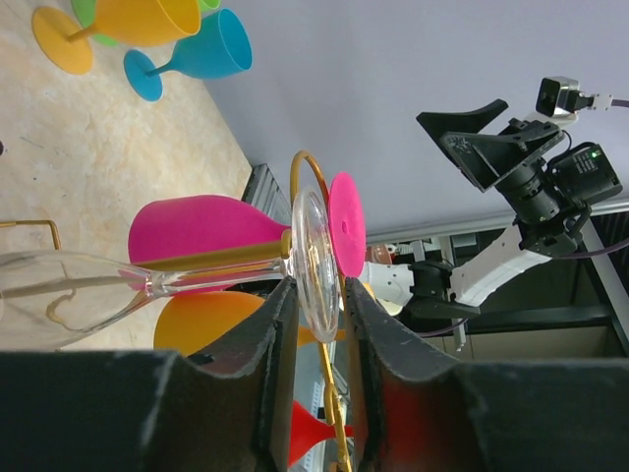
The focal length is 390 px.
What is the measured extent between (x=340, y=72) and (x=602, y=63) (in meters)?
0.460

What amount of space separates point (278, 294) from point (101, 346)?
0.420 m

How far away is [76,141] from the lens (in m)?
0.453

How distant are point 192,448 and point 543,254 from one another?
0.601m

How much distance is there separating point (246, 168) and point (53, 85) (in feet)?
1.430

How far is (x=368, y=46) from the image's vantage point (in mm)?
690

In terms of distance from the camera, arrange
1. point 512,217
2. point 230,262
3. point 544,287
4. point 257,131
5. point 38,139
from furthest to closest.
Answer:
point 544,287, point 512,217, point 257,131, point 38,139, point 230,262

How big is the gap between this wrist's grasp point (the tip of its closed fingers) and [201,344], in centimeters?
17.4

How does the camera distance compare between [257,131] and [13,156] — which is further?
[257,131]

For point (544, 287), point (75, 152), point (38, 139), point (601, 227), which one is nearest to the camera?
point (38, 139)

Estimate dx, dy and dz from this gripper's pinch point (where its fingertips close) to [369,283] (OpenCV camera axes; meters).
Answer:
(0.088, 0.066, 0.545)

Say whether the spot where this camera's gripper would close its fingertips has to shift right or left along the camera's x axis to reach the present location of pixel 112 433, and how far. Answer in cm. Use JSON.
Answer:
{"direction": "left", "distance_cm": 1.7}

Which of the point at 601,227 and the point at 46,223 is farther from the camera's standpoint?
the point at 601,227

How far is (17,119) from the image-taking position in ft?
1.287

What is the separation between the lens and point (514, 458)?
0.095 feet

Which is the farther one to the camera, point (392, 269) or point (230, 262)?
point (392, 269)

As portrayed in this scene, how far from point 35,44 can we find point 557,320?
4251 mm

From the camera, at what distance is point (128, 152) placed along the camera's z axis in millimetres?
530

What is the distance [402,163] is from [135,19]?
61.4 cm

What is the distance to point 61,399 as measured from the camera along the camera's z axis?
0.032m

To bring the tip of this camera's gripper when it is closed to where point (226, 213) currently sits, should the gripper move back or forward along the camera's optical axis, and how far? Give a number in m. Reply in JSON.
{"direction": "forward", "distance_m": 0.130}

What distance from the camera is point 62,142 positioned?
43.7 centimetres

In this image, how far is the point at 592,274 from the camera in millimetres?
3947

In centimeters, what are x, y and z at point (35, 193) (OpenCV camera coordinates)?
(-29.9, -4.6, 40.0)

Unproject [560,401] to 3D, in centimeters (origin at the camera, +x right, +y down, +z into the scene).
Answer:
(2.0, 1.4, 3.1)

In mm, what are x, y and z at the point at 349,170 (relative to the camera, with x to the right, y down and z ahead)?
(71, -156, 910)

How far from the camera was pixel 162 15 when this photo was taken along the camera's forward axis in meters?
0.390
